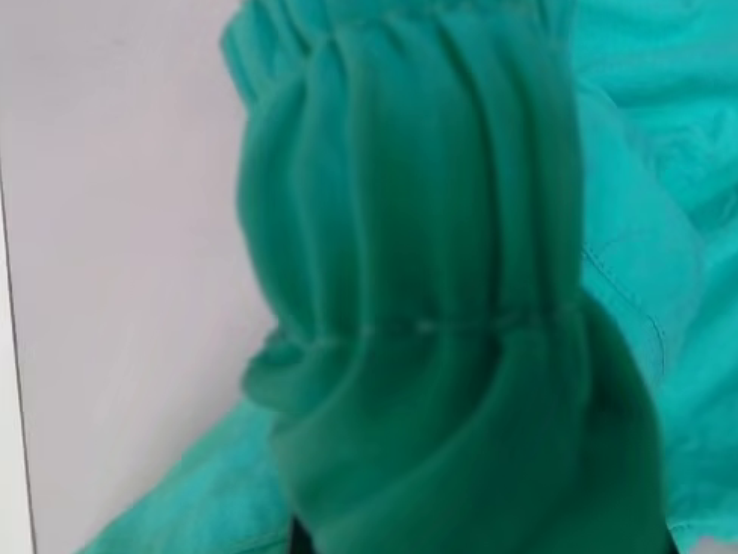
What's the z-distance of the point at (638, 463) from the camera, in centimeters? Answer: 6.8
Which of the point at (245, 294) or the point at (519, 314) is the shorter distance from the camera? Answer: point at (519, 314)
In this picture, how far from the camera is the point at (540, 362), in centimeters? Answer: 7.2
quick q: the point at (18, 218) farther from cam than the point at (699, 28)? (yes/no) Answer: yes
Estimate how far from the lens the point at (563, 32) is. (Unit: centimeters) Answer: 10.7
